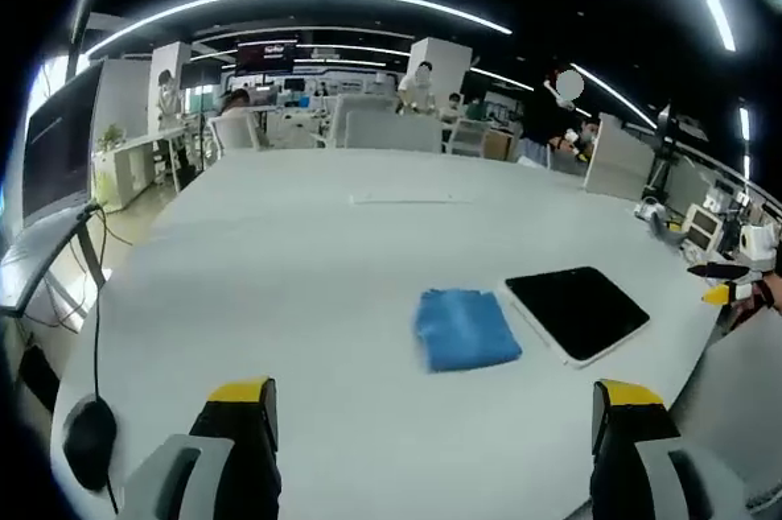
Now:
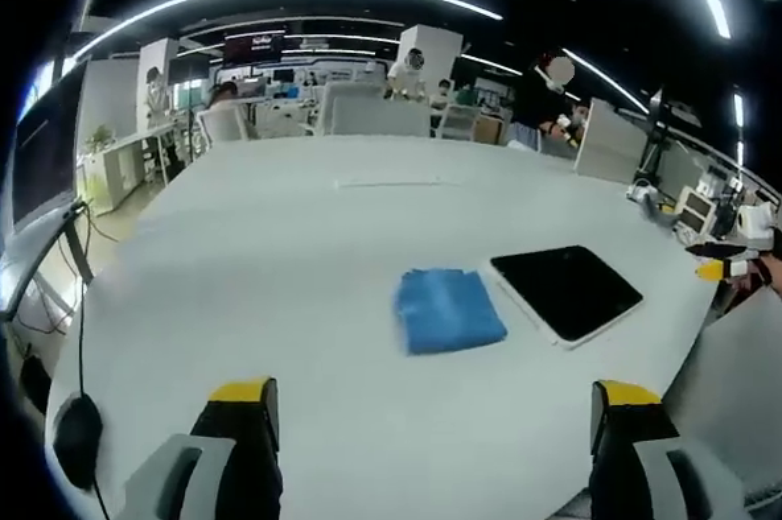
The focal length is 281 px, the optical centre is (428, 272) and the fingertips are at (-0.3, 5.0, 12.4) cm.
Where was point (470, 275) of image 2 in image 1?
[487, 295]
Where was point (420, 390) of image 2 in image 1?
[439, 406]
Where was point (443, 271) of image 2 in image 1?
[460, 291]
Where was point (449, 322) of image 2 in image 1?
[467, 341]
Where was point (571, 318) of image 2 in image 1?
[581, 338]
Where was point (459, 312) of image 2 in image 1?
[476, 331]
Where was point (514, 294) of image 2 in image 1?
[527, 315]
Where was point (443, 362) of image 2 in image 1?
[459, 380]
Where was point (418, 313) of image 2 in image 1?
[437, 332]
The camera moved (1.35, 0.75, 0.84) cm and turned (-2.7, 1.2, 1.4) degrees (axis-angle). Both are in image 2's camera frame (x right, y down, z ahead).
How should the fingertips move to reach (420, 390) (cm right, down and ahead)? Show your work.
In image 1: (439, 406)
Lens distortion: too large to triangulate
Estimated depth ≈ 21.8 cm
Right of the camera ≈ -0.6 cm
Down from the camera ≈ 9.8 cm
Offset = (right, down, depth) - fingertips = (-0.6, 9.8, 21.8) - (-0.3, 5.0, 12.4) = (-0.3, 4.8, 9.4) cm
Would the fingertips close on that exact spot? no
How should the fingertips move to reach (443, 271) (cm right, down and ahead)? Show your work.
In image 1: (460, 291)
Lens distortion: too large to triangulate
Estimated depth ≈ 31.3 cm
Right of the camera = (x - centre x) × depth / focal length = (443 - 428) × 31.3 / 281 = 1.7 cm
Down from the camera = (y - centre y) × depth / focal length = (271 - 272) × 31.3 / 281 = -0.1 cm
Offset = (right, down, depth) - fingertips = (1.7, -0.1, 31.3) - (-0.3, 5.0, 12.4) = (2.0, -5.1, 18.9) cm
Would the fingertips close on that exact spot? no
